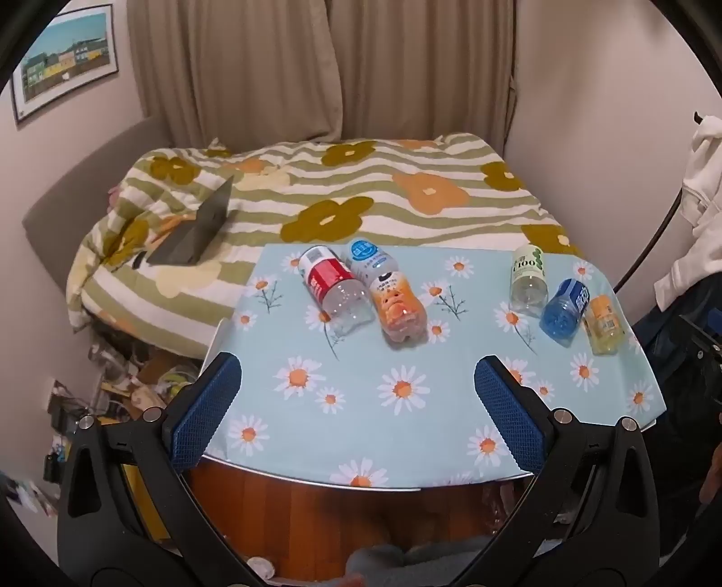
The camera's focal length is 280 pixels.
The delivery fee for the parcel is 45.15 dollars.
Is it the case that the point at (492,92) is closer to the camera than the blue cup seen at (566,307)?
no
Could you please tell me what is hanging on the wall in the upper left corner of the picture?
It is a framed picture showing a row of colourful buildings.
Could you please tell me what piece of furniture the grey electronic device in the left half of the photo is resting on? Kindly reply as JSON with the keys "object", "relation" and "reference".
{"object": "laptop", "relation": "on", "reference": "bed"}
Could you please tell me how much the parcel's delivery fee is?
The delivery fee is 45.15 dollars.
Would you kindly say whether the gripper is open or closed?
The gripper is open, with its two fingers spread apart.
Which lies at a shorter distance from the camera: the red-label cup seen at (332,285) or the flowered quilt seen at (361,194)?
red-label cup
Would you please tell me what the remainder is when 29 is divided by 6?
The remainder is 5.
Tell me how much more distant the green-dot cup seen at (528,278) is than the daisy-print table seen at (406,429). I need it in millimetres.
82
